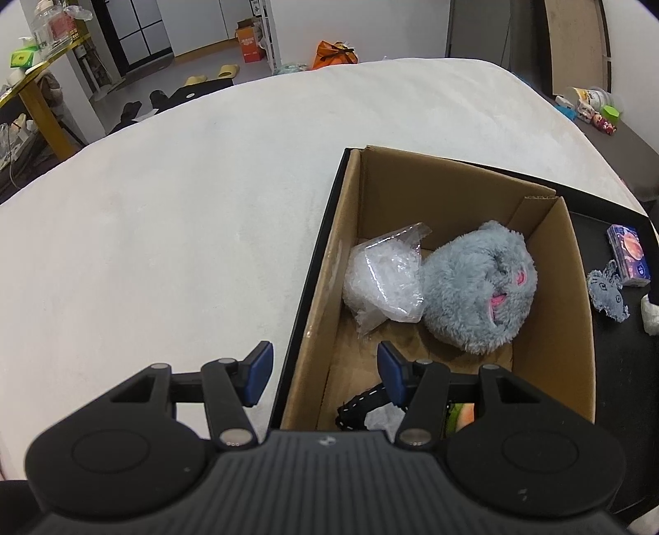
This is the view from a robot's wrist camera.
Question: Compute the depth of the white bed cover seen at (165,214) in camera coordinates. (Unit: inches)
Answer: Approx. 12.5 in.

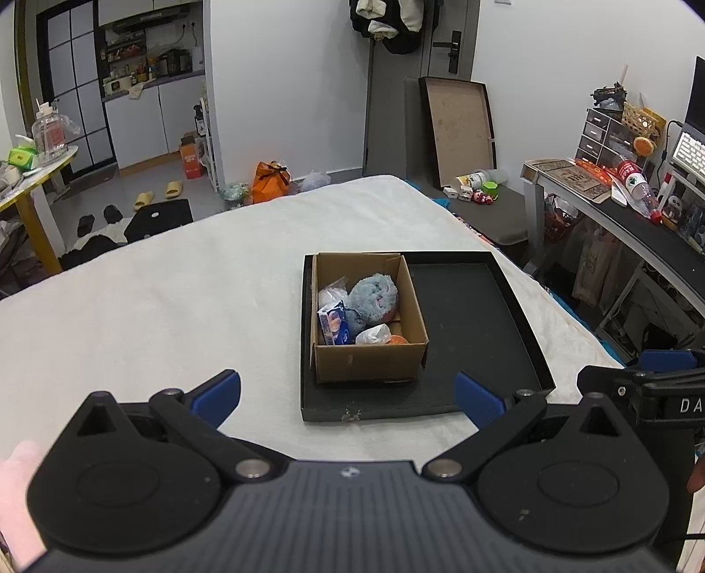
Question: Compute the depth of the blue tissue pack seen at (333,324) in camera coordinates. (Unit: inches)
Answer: Approx. 17.8 in.

